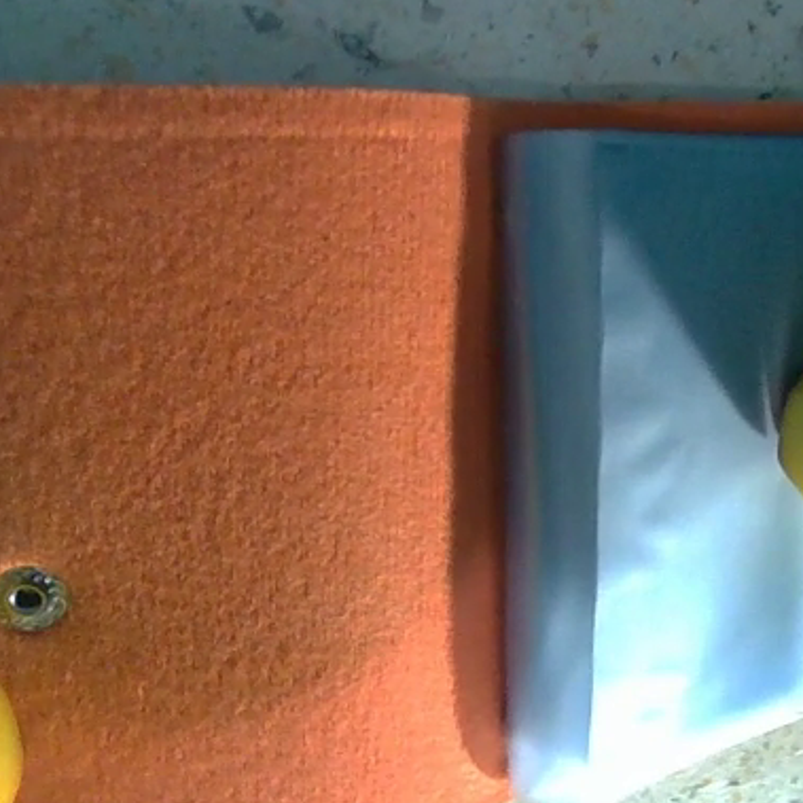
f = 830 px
What up/down adjustment of the end effector, in its own frame, centers it on the small metal snap stud?
=> Approximately 1.6 cm up.
Which direction and how far sideways to align the fingertips with the small metal snap stud?
=> 4.3 cm left, approximately.
